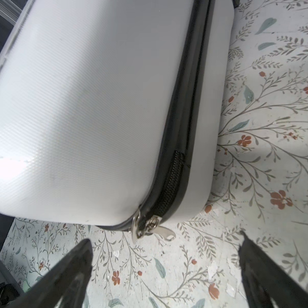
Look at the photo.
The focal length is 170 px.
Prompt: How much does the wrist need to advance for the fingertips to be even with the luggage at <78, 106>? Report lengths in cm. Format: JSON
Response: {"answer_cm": 2.6}

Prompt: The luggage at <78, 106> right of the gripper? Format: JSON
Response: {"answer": false}

